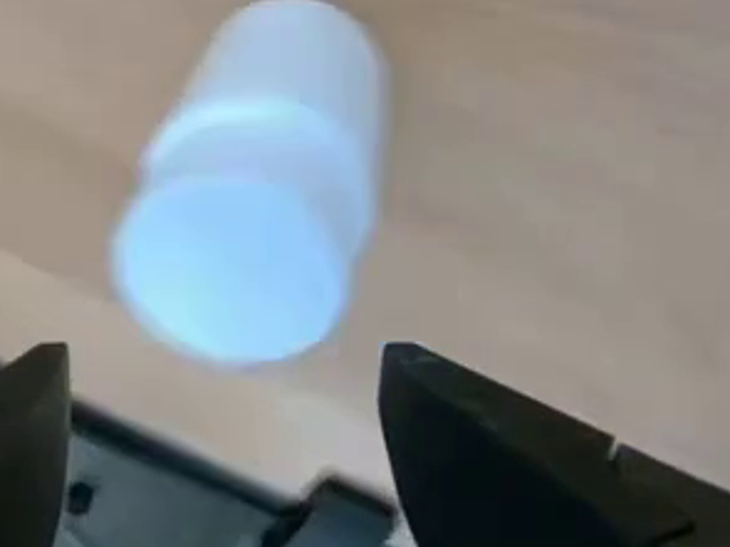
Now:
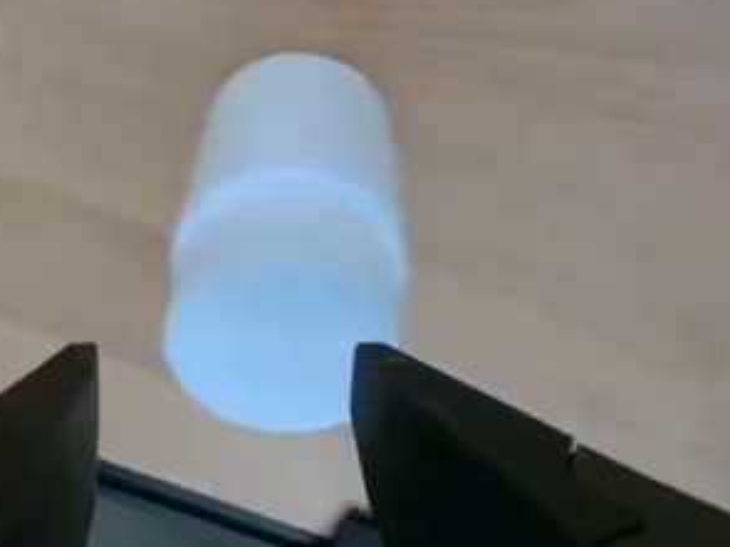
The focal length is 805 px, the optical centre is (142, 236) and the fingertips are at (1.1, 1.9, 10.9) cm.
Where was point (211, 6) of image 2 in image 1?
out of view
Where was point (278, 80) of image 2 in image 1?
[271, 20]
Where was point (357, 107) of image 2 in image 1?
[350, 53]
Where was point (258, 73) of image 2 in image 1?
[254, 13]
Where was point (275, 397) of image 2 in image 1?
[235, 325]
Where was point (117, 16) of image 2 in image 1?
out of view
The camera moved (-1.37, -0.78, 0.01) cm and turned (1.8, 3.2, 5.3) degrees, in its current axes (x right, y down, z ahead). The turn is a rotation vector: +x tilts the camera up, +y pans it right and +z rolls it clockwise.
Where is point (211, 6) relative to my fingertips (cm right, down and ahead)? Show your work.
Match in image 1: out of view, so can't triangulate
Depth by eye: about 16.4 cm
Right of the camera = (x - centre x) * depth / focal length = (211 - 142) * 16.4 / 805 = 1.4 cm
Down from the camera = (y - centre y) * depth / focal length = (6 - 236) * 16.4 / 805 = -4.7 cm
From the fingertips = (right, down, depth) - fingertips = (1.4, -4.7, 16.4) - (1.1, 1.9, 10.9) = (0.3, -6.6, 5.5) cm
Between the fingers? no
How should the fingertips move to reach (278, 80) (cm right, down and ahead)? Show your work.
Match in image 1: (271, 20)
Lens distortion: small
With the camera's turn undone = (271, 20) rotated by (-1.8, -3.2, -5.3) degrees = (205, 39)
Disparity in x = 205 - 278 = -73 px
Pixels from centre = 205 - 142 = 63 px
Depth = (focal length * move right - pixels from centre * move ahead) / disparity = (805 * (-1.37) - 63 * 0.01) / (-73) = (-1102.85 - 0.63) / (-73) = -1103.48 / (-73) = 15.1 cm
Right of the camera = (x - centre x) * depth / focal length = (278 - 142) * 15.1 / 805 = 2.6 cm
Down from the camera = (y - centre y) * depth / focal length = (80 - 236) * 15.1 / 805 = -2.9 cm
From the fingertips = (right, down, depth) - fingertips = (2.6, -2.9, 15.1) - (1.1, 1.9, 10.9) = (1.5, -4.8, 4.2) cm
Between the fingers? no
